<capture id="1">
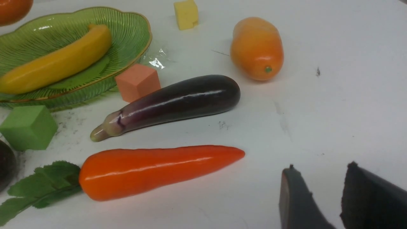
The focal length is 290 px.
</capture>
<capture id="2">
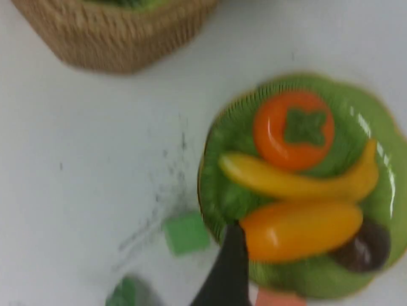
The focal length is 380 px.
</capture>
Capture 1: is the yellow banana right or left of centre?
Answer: Left
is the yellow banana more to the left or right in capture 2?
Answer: Right
